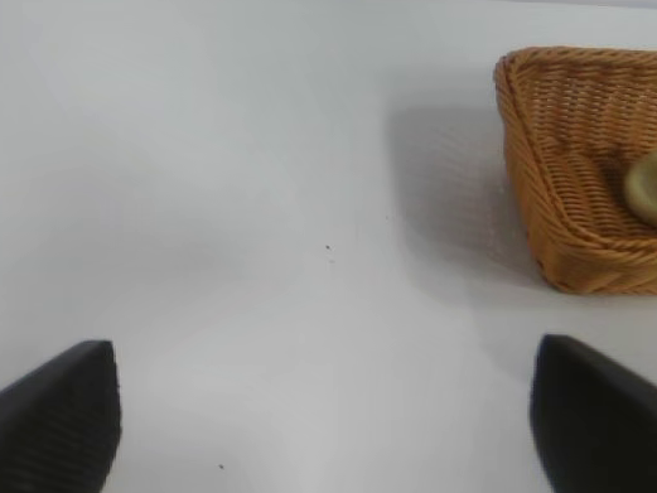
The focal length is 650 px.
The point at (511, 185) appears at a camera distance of 51.5 cm.
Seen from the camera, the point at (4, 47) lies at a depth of 57.6 cm.
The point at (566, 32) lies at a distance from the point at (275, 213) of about 37.2 cm.
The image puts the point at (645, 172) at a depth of 47.5 cm.
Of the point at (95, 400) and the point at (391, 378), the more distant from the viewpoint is the point at (391, 378).
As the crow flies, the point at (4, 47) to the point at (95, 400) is 56.1 cm.
